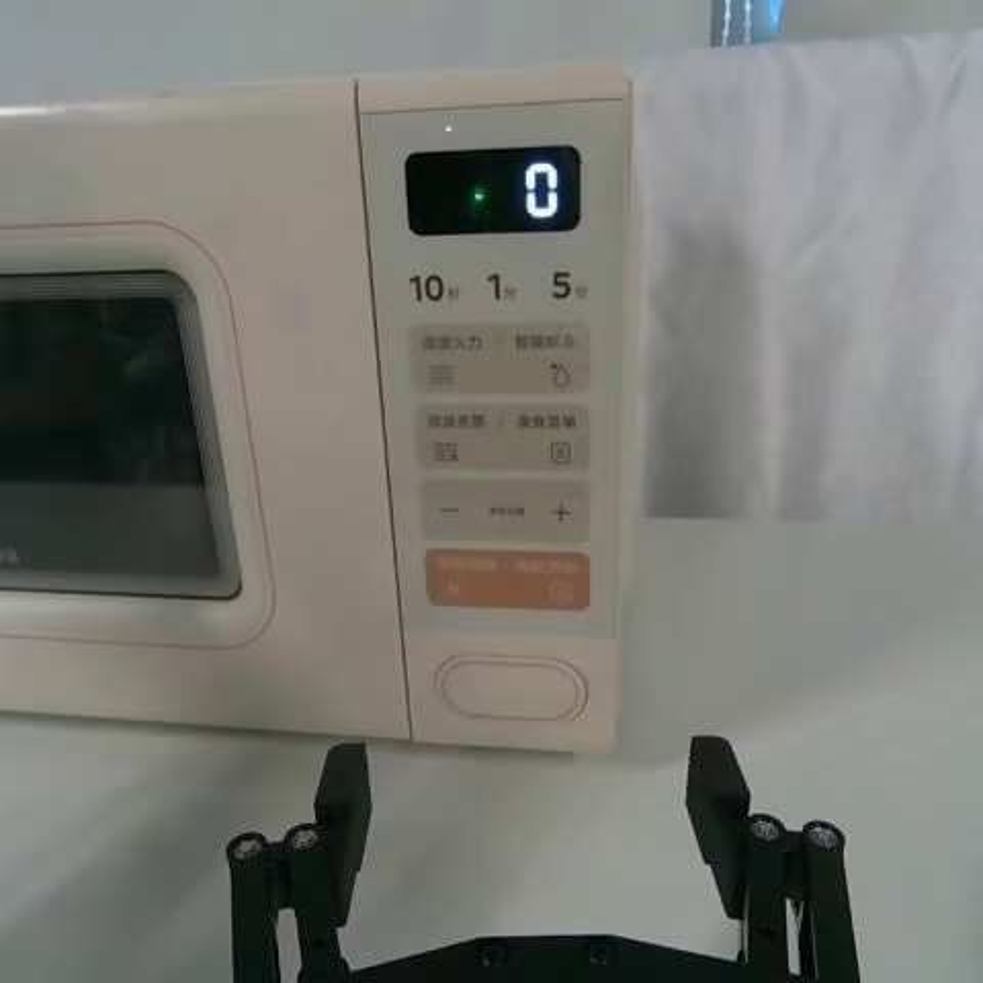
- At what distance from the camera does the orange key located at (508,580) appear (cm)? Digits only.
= 29
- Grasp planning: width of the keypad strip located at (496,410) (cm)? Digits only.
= 2
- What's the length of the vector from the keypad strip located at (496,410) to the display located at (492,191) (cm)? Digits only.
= 7
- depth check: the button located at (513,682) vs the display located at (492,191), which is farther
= button
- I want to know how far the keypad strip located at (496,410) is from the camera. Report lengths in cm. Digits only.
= 27
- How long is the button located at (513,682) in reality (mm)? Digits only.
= 57
